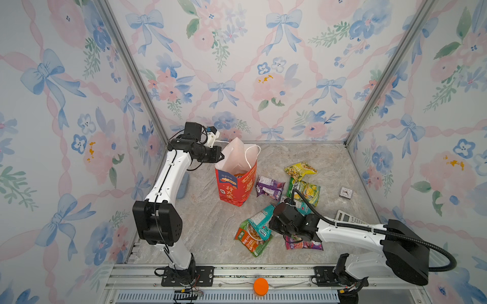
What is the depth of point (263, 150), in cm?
119.4
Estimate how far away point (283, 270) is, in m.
0.780
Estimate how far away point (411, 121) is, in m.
0.794
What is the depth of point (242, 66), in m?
0.911
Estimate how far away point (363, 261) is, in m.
0.573
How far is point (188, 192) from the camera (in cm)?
100.3
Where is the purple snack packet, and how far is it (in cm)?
(270, 188), 97.1 cm
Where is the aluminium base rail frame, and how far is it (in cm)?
(233, 283), 74.2 cm
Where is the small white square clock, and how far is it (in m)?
(345, 193), 0.972 m
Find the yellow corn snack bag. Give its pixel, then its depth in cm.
(297, 171), 104.3 cm
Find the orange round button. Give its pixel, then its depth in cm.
(261, 286), 65.9 cm
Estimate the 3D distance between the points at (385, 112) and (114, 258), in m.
1.403
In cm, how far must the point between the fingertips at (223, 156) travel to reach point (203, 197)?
27.9
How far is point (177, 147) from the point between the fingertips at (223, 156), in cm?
28.2
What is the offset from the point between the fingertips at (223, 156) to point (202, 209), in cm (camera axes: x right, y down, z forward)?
-11.7, 25.8, 9.7
